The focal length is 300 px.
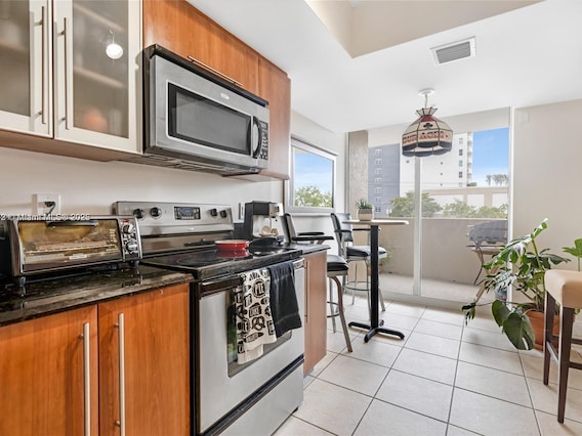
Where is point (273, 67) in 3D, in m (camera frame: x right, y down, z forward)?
(-0.13, -1.11, 2.17)

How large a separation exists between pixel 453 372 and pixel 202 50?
2736mm

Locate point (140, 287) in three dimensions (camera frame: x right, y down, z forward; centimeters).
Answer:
(-51, 24, 101)

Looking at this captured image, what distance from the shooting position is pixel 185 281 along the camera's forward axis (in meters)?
1.17

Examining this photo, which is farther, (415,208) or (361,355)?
(415,208)

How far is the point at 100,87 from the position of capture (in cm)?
123

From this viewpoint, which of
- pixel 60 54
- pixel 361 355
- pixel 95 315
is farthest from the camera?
pixel 361 355

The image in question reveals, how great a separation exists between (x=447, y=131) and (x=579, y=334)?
2.36m

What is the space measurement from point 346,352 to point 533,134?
115 inches

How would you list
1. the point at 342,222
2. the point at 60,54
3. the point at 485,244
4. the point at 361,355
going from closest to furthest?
the point at 60,54, the point at 361,355, the point at 342,222, the point at 485,244

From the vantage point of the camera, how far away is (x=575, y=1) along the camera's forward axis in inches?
62.1

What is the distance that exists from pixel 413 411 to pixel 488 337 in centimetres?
156

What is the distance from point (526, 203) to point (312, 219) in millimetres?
2244

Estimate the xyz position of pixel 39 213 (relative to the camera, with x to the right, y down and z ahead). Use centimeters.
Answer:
(-107, -2, 125)

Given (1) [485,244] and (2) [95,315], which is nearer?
(2) [95,315]

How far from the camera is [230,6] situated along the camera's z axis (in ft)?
5.25

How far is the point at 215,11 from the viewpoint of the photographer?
1630 mm

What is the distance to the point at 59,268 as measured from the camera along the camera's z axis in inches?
40.6

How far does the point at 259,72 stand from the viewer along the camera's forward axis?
2.04 m

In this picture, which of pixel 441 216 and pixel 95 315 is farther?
pixel 441 216

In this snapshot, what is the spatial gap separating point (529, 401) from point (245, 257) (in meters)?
2.01

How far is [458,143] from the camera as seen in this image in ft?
12.2

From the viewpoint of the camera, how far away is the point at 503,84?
102 inches
